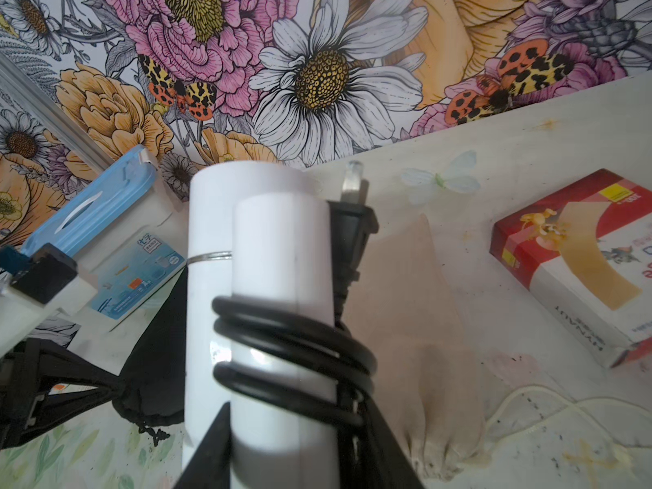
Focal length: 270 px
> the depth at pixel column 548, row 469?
21.6 centimeters
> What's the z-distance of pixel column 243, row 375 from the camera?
7.0 centimeters
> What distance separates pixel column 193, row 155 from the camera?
65.1 centimeters
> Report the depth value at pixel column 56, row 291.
18.3 centimeters
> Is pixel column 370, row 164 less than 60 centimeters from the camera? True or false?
true
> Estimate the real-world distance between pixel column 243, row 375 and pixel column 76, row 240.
49.5 centimeters
